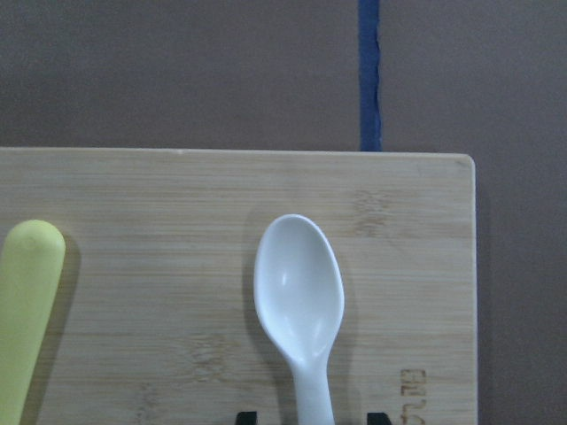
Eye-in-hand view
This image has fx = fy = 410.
What distance is point (387,88) from the camera at in centimeters? 18.7cm
Using depth, how far is point (492,315) from point (480,253) in centimeters? 2.8cm
Distance of point (272,155) from the lens in centimeters? 16.9cm
Tell me how far into the scene point (393,173) sits, measured from the camera. Give it in centimeters. 17.0cm
